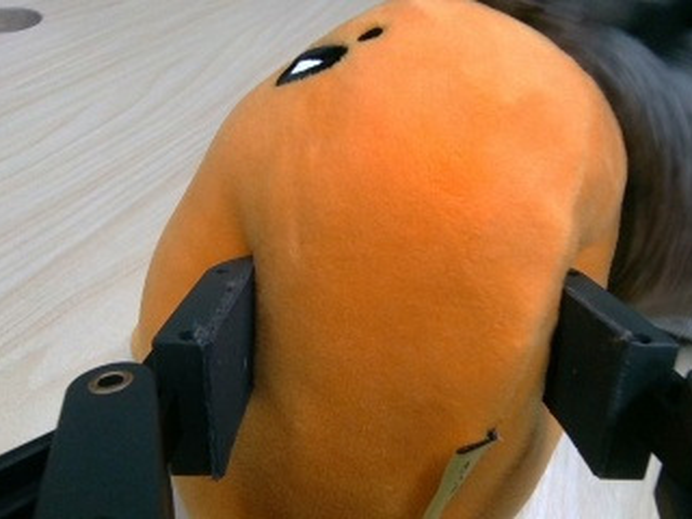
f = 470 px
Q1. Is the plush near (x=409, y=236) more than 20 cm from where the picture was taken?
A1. No.

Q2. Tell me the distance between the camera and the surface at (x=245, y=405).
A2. Roughly 8.3 cm.

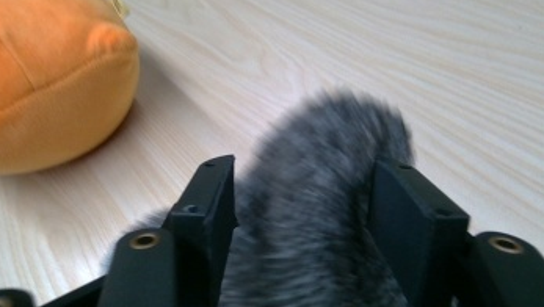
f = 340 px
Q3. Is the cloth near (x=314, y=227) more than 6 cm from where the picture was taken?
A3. Yes.

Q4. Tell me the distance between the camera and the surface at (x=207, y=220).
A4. Roughly 7.0 cm.

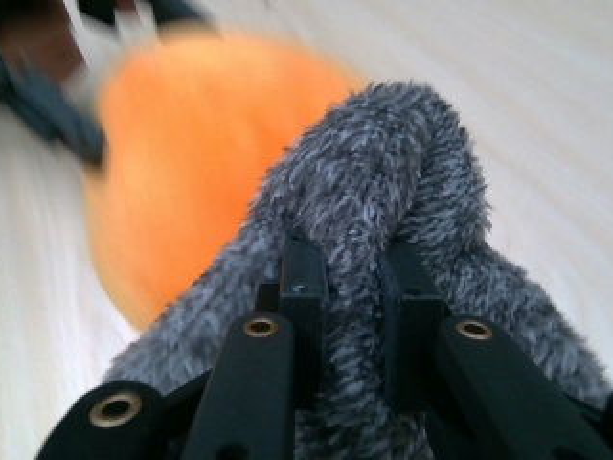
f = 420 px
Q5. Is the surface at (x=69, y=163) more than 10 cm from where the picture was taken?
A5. Yes.

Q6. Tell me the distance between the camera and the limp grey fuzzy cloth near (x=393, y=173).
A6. Roughly 9.1 cm.

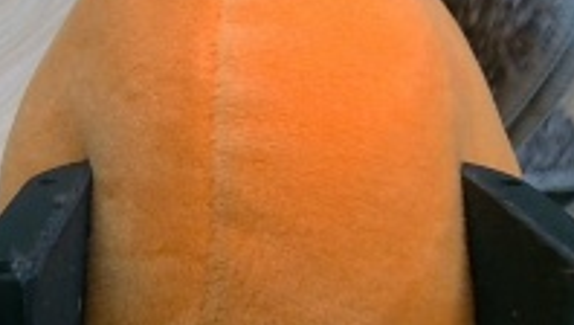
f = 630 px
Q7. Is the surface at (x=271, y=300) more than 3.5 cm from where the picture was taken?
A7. Yes.

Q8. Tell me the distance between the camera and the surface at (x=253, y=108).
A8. Roughly 7.8 cm.

